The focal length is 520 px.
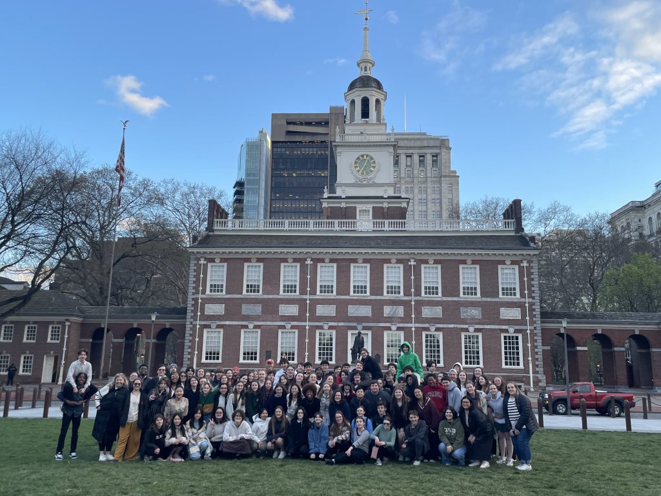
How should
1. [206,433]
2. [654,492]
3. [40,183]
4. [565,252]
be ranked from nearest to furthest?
[654,492]
[206,433]
[40,183]
[565,252]

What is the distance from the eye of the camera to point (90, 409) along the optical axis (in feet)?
67.8

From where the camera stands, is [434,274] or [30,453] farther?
[434,274]

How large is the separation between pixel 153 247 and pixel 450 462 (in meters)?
39.0

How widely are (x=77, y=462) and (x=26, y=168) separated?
25.8 metres

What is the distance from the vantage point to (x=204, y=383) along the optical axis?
38.2 feet

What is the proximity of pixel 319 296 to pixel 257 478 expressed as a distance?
2321cm

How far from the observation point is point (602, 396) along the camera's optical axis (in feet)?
71.4

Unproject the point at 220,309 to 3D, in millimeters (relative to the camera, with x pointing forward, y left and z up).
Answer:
(33000, 6969, -3903)

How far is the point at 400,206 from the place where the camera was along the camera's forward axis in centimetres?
4041

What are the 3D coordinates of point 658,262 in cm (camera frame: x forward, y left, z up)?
(4434, -2787, -124)

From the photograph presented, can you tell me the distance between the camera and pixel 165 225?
46.0 m

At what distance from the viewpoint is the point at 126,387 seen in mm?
11273

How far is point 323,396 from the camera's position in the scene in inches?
459

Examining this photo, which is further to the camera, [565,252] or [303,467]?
[565,252]

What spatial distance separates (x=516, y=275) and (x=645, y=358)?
31.8ft

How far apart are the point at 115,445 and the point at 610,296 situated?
132ft

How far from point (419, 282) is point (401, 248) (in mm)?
2412

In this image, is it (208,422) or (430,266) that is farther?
(430,266)

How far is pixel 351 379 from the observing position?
13.3 meters

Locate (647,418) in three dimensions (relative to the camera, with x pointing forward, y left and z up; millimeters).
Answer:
(19875, -12075, -6487)

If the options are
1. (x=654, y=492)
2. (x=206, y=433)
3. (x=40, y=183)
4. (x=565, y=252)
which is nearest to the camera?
(x=654, y=492)

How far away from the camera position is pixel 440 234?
3541cm
